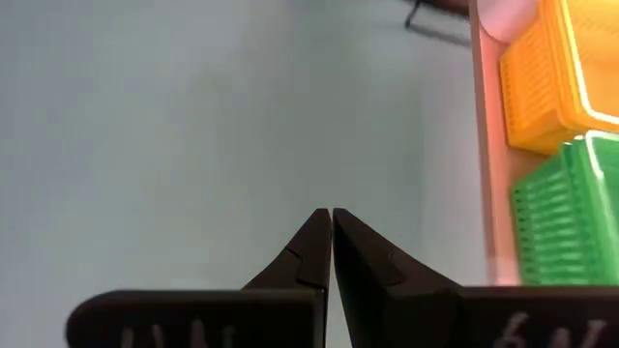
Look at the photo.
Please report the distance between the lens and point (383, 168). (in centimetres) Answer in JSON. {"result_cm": 39.0}
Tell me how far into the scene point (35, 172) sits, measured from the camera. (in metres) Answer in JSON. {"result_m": 0.304}
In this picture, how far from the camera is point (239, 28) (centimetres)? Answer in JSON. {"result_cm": 40.0}
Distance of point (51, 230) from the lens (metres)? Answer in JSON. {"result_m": 0.293}
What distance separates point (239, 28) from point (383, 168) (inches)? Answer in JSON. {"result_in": 10.0}
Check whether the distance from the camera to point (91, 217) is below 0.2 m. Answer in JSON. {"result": false}
